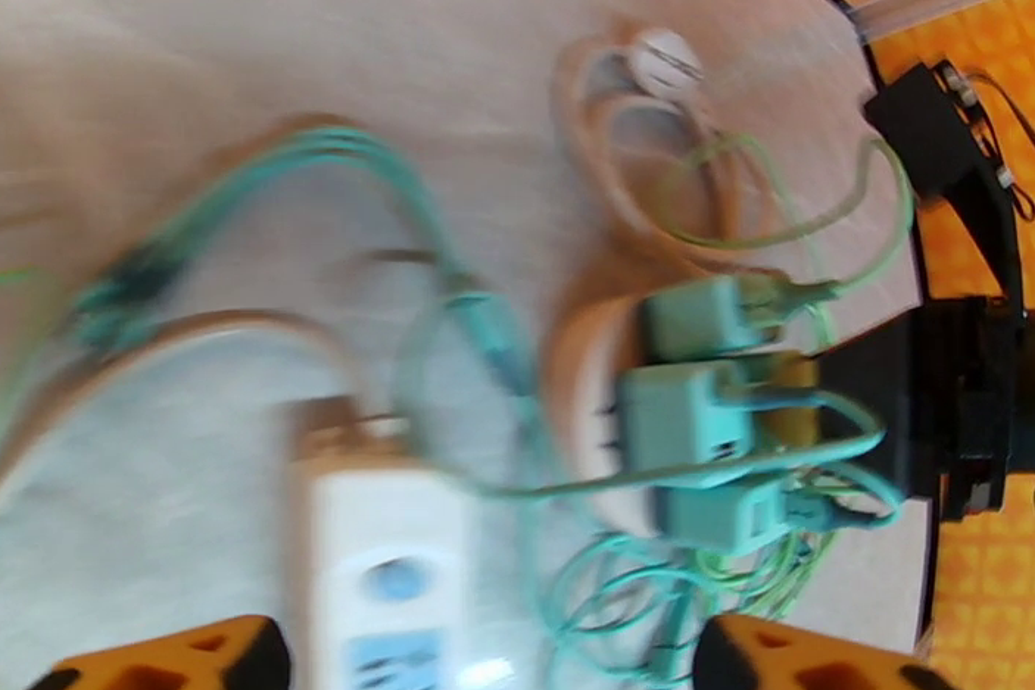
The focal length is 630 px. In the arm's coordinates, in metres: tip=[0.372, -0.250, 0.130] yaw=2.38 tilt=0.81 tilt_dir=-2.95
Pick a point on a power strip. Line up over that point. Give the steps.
Power strip: at (382, 598)
Where the gripper would land: (323, 542)
Error right in the image ≈ 0.017 m
Error up in the image ≈ -0.018 m
Image right, in the arm's axes = (cos(yaw), sin(yaw)) = (cos(2.38), sin(2.38)) = (-0.724, 0.690)
Image up, in the arm's axes = (-sin(yaw), cos(yaw)) = (-0.690, -0.724)
Move = error right * image right + error up * image up = 0.017 * (-0.724, 0.690) + (-0.018) * (-0.690, -0.724) = (0.000, 0.025) m
Target = tip + move = (0.372, -0.250) + (0.000, 0.025) = (0.372, -0.225) m
Distance to move = sqrt(0.000^2 + 0.025^2) = 0.025 m
Lined up before the move (within 0.02 m)? 0.025 >= 0.02, so no
